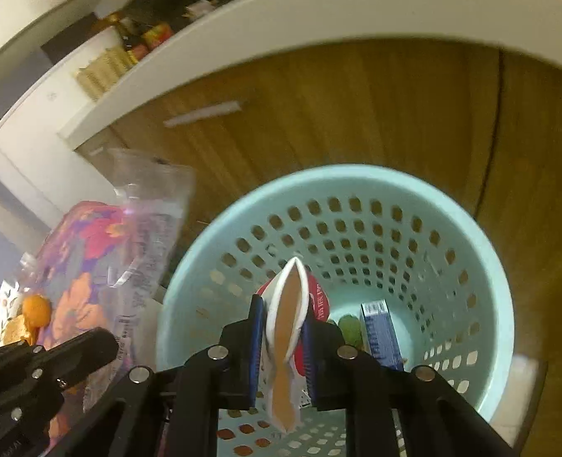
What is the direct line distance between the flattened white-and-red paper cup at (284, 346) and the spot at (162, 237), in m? 0.242 m
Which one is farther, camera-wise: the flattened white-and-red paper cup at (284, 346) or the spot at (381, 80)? The spot at (381, 80)
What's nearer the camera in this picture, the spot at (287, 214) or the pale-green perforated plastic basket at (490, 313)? The pale-green perforated plastic basket at (490, 313)
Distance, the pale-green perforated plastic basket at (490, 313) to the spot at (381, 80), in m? 0.178 m
